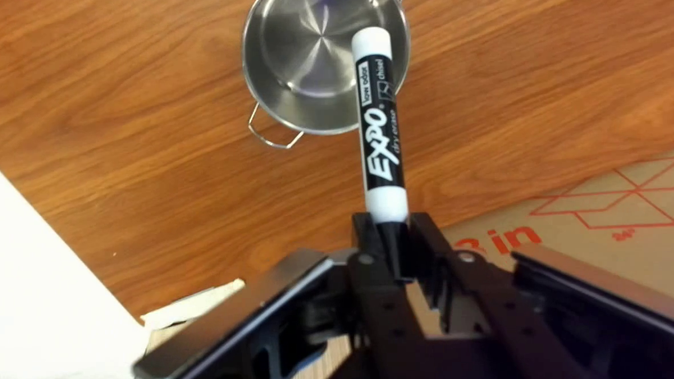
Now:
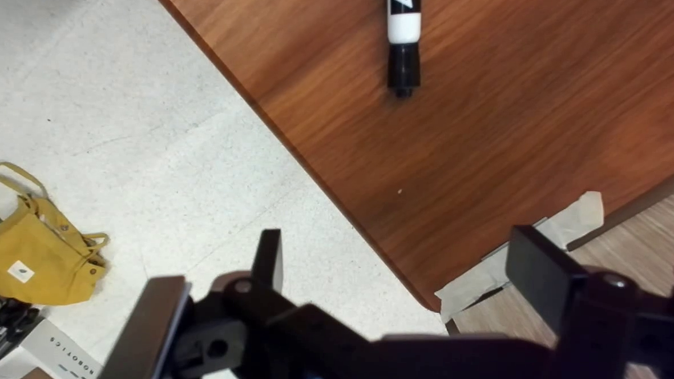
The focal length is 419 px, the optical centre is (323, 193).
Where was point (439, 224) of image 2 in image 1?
[143, 278]
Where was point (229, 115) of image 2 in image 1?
hidden
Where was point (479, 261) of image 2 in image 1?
[170, 304]
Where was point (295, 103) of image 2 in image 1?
[37, 188]
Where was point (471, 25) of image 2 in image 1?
[158, 172]
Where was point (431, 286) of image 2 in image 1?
[138, 311]
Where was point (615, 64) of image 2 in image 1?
[252, 213]
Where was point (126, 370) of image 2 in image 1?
on the gripper
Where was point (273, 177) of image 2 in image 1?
hidden
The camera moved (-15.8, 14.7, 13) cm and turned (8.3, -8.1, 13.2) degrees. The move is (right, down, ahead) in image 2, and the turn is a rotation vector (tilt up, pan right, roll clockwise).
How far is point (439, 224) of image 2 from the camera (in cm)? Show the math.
Same point in image 1: (143, 278)
Lens distortion: small
With the camera's turn undone = (143, 278) rotated by (-8.3, 8.1, -13.2) degrees = (233, 370)
Shift in x = 233 − 439 = -206 px
Pixels from centre = 233 − 323 = -90 px
Depth = (focal length × move right − pixels from centre × move ahead) / shift = (419 × (-15.8) − (-90) × 13) / (-206) = (-6620.2 − (-1170)) / (-206) = -5450.2 / (-206) = 26.5 cm
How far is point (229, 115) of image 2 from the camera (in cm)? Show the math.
Same point in image 1: hidden, so can't triangulate
Estimated depth ≈ 100.3 cm
